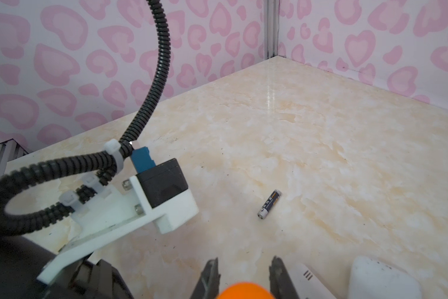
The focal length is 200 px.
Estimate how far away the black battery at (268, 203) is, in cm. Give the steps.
Real span ≈ 4.2 cm
Edge pixels: (259, 218), (278, 191)
Apparent span = √((278 - 259)² + (218 - 191)²) = 33 px
Distance = focal length × real span / apparent span = 200 × 4.2 / 33 = 25.5 cm
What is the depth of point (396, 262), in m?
0.202
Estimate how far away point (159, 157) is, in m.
0.348
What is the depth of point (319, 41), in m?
0.554
